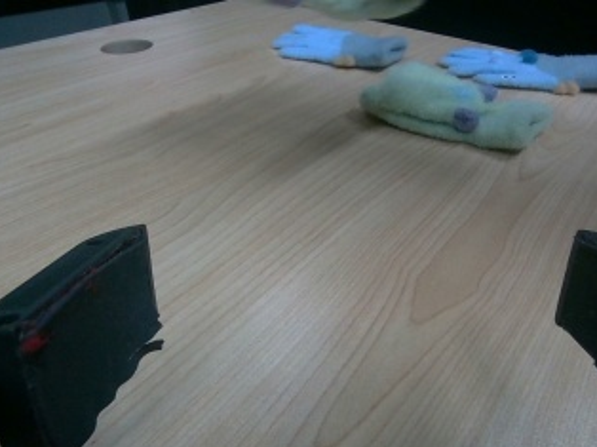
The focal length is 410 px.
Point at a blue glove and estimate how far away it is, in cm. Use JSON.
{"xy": [341, 48], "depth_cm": 37.1}
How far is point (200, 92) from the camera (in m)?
0.322
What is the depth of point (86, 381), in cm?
6.9
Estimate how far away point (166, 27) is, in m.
0.461
